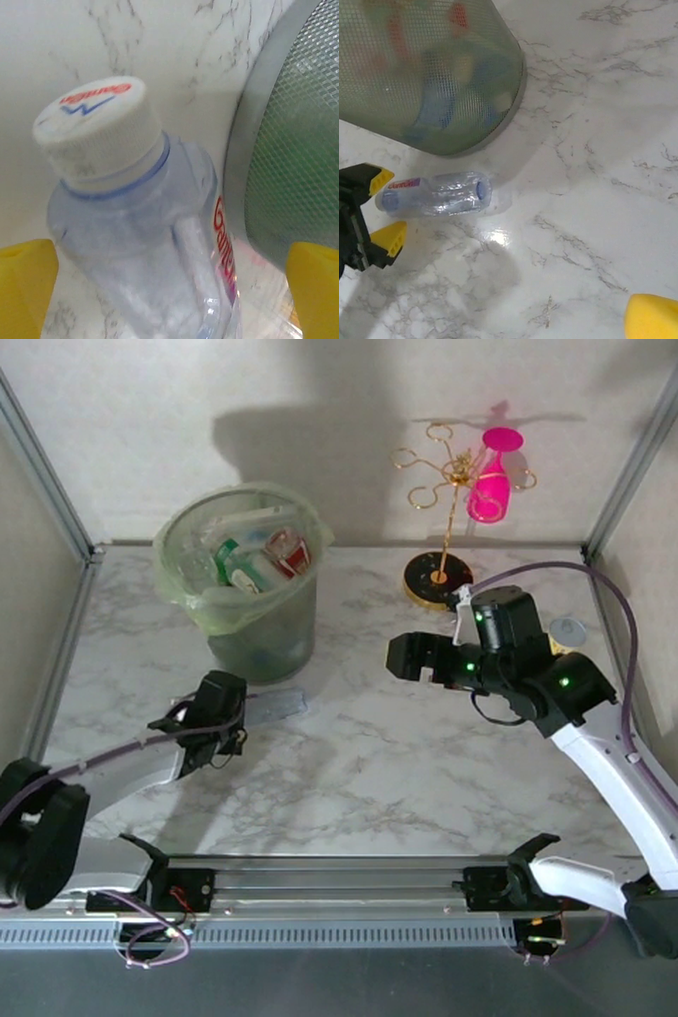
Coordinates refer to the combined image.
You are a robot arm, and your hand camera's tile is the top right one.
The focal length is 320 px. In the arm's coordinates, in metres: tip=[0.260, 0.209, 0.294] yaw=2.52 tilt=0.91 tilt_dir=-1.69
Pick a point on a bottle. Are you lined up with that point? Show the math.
Bottle: at (436, 194)
Spot straight below the gripper: (626, 300)
Error right in the image ≈ -0.204 m
Error up in the image ≈ 0.131 m
Image right, in the arm's axes = (cos(yaw), sin(yaw)) = (cos(2.52), sin(2.52)) = (-0.813, 0.582)
Image up, in the arm's axes = (-sin(yaw), cos(yaw)) = (-0.582, -0.813)
Move = error right × image right + error up × image up = -0.204 × (-0.813, 0.582) + 0.131 × (-0.582, -0.813) = (0.090, -0.225) m
Goal = tip + move = (0.260, 0.209) + (0.090, -0.225) = (0.350, -0.016) m
Distance to move = √(0.090² + (-0.225)²) = 0.242 m
Lined up (within 0.02 m)? 0.242 ≥ 0.02, so no
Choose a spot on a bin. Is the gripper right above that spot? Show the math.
Bin: at (416, 67)
Spot straight below the gripper: (626, 300)
Error right in the image ≈ -0.120 m
Error up in the image ≈ 0.200 m
Image right, in the arm's axes = (cos(yaw), sin(yaw)) = (cos(2.52), sin(2.52)) = (-0.813, 0.582)
Image up, in the arm's axes = (-sin(yaw), cos(yaw)) = (-0.582, -0.813)
Move = error right × image right + error up × image up = -0.120 × (-0.813, 0.582) + 0.200 × (-0.582, -0.813) = (-0.019, -0.232) m
Goal = tip + move = (0.260, 0.209) + (-0.019, -0.232) = (0.241, -0.023) m
Distance to move = √((-0.019)² + (-0.232)²) = 0.233 m
Lined up (within 0.02 m)? 0.233 ≥ 0.02, so no
